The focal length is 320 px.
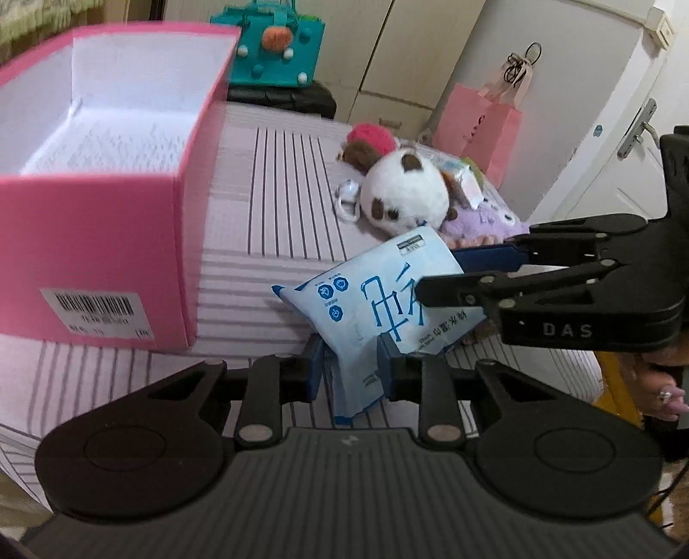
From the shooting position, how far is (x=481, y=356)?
201mm

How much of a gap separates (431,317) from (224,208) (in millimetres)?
165

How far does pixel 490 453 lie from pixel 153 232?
100 millimetres

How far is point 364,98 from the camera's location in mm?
1038

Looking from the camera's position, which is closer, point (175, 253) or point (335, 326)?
point (175, 253)

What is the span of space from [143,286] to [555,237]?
20.0 cm

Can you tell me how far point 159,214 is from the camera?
77mm

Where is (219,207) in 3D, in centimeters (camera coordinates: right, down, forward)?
(-9.6, -4.4, 22.6)

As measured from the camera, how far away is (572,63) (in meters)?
0.567

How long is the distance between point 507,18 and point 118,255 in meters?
1.254

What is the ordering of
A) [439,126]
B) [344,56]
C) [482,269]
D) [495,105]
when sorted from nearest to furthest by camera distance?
[482,269]
[495,105]
[344,56]
[439,126]

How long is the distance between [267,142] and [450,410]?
31.1 centimetres

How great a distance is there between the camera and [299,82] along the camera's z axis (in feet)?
2.481

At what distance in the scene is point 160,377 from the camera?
13.3cm

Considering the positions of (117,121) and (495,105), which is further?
(495,105)

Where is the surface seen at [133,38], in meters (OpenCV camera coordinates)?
(-0.217, -0.232, 0.208)

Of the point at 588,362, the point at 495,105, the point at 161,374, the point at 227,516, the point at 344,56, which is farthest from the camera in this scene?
the point at 344,56

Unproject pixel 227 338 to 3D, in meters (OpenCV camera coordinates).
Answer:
(-0.064, 0.039, 0.162)

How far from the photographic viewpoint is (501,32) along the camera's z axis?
79.6cm

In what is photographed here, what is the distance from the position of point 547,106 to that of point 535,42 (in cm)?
24.5

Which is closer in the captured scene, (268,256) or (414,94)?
(268,256)

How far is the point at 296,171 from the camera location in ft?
0.951

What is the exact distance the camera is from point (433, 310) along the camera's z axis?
168mm
